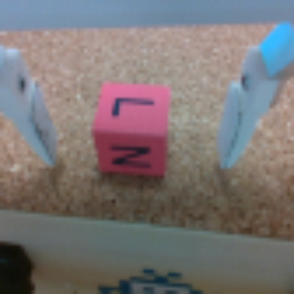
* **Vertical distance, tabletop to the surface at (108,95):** 3.5 cm
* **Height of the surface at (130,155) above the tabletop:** 1.8 cm
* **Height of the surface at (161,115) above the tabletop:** 3.5 cm
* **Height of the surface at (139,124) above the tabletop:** 3.5 cm
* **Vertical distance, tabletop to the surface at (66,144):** 0.0 cm
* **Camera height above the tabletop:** 16.2 cm
